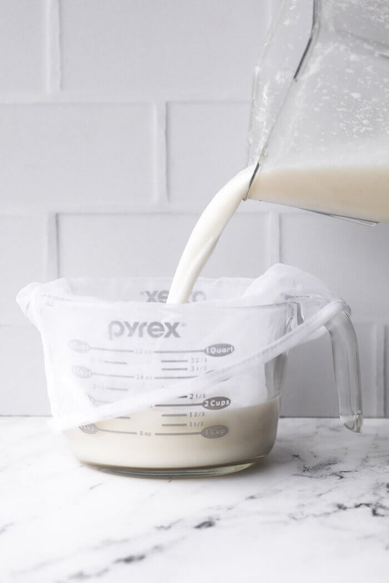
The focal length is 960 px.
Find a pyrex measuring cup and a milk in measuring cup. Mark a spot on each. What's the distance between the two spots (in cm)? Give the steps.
Pyrex measuring cup: at (181, 365), depth ~ 62.1 cm
Milk in measuring cup: at (180, 436), depth ~ 62.7 cm
Gap across the image ~ 4.6 cm
Depth gap = 62.7 - 62.1 = 0.6 cm
Distance = sqrt(gap across the image**2 + depth gap**2) = sqrt(4.6**2 + 0.6**2) = 4.6 cm
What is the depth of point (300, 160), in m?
0.592
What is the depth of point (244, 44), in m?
0.789
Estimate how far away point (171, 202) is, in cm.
80.2
